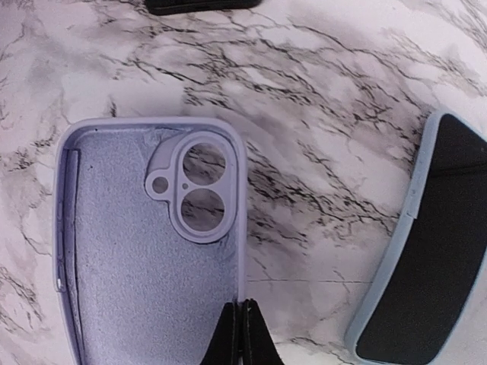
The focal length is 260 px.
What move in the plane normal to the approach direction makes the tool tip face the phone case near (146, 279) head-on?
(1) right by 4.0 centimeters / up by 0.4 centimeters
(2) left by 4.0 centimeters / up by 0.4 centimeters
2
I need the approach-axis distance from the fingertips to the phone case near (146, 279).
1.3 centimeters.
